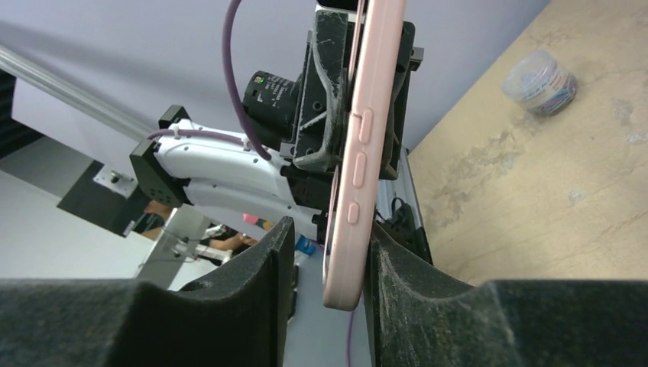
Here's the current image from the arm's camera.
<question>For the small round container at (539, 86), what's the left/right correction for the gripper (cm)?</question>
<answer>23.1 right</answer>
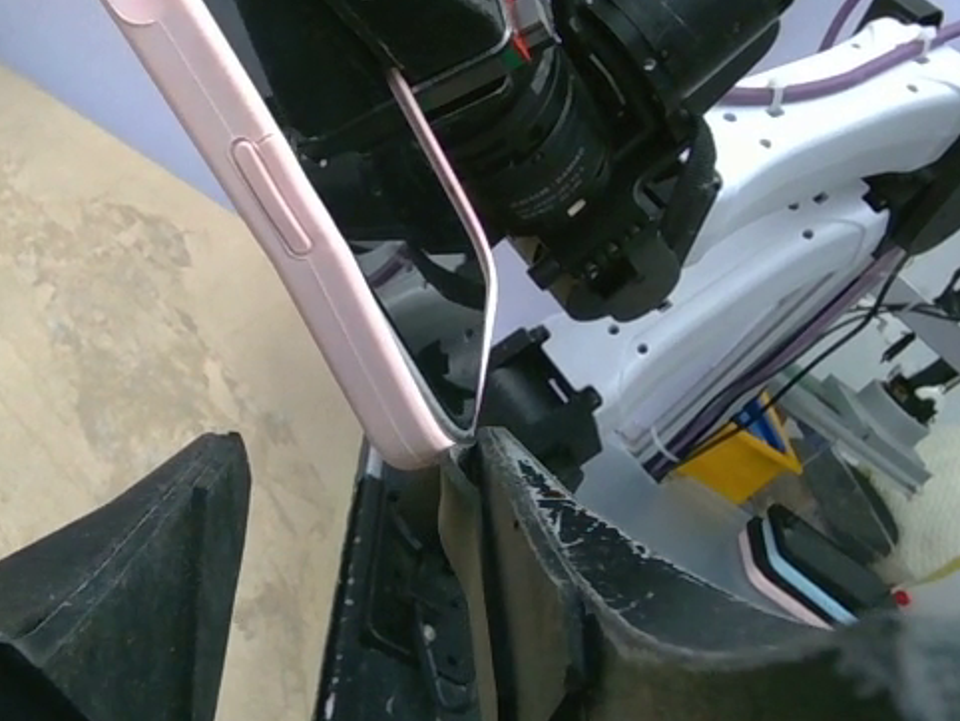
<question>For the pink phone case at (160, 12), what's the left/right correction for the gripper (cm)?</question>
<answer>2.2 left</answer>
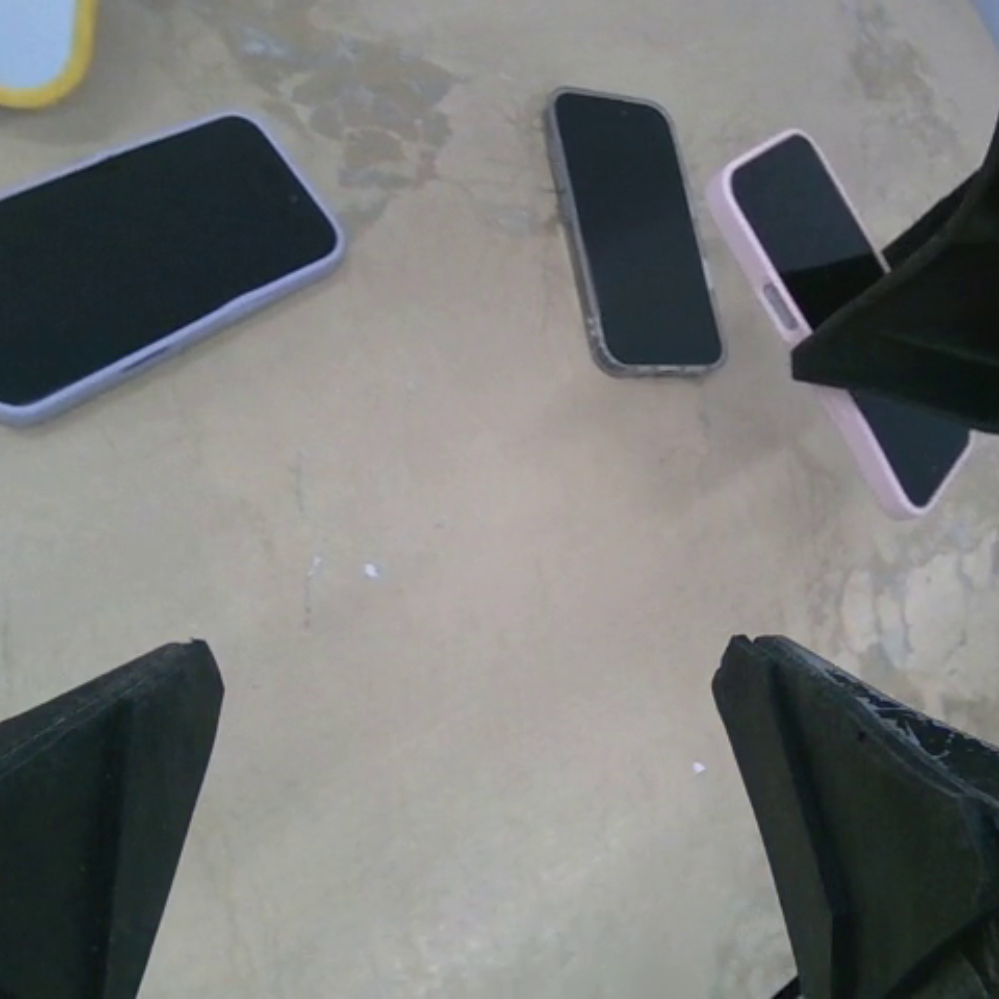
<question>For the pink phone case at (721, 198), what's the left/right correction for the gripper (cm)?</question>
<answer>7.8 right</answer>
